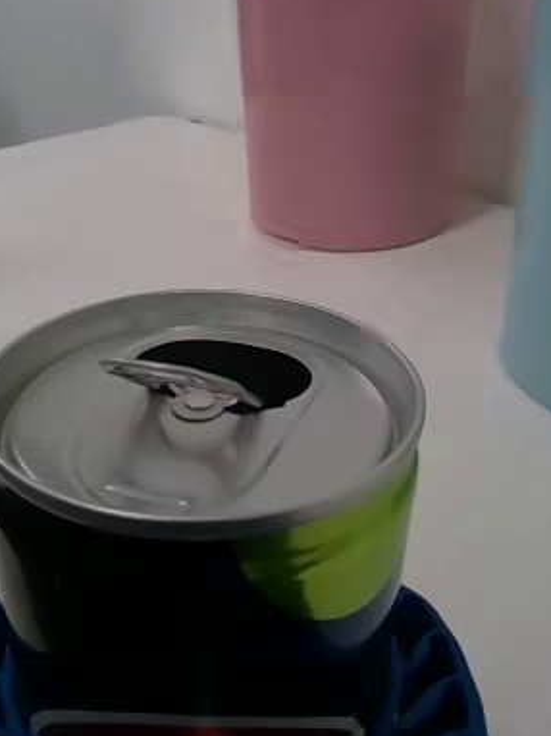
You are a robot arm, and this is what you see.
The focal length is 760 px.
### Which one's nearer, the pink bin seen at (x=351, y=54) or the spot at pixel (x=83, y=60)?
[A] the pink bin seen at (x=351, y=54) [B] the spot at pixel (x=83, y=60)
A

### In terms of distance from the camera, does the spot at pixel (x=4, y=228) exceed the spot at pixel (x=463, y=459)?
[A] Yes [B] No
A

### Report the depth difference of the spot at pixel (x=313, y=79) with respect to the spot at pixel (x=517, y=419).
[A] 0.120 m [B] 0.061 m
A

